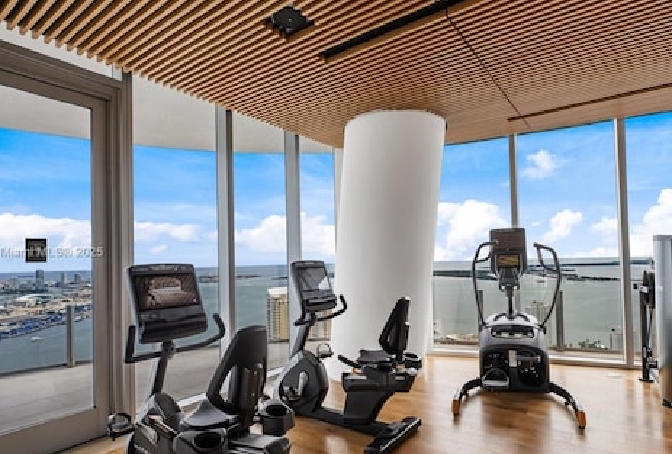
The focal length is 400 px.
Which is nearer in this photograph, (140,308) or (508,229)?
(140,308)

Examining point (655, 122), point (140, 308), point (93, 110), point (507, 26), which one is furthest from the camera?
point (655, 122)

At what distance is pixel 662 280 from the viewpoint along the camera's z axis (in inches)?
129

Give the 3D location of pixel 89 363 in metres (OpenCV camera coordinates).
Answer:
(-2.03, 1.16, 3.55)

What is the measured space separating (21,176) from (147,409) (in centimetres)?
213

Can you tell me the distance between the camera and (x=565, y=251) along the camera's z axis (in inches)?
204

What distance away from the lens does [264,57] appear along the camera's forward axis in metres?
3.59

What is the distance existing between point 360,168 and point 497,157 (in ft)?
7.47

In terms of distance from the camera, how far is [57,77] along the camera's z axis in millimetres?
3520

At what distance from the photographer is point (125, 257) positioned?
3.73 metres

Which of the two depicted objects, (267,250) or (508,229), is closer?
(508,229)

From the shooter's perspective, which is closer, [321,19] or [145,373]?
[321,19]

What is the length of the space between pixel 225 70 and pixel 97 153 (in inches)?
51.1

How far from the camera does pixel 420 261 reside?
4706 mm

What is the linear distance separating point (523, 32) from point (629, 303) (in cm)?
383

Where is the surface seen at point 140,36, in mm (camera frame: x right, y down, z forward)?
(-1440, -1412, 3317)

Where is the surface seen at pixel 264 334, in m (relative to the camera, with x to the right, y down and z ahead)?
(-0.34, 0.54, 2.03)

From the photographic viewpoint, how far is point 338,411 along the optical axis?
361 cm

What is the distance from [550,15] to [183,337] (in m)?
3.32

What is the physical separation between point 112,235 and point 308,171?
2927 mm

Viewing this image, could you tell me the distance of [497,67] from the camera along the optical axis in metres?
3.58

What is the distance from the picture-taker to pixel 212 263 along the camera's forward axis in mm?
4711

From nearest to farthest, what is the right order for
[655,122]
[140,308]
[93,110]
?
[140,308] → [93,110] → [655,122]
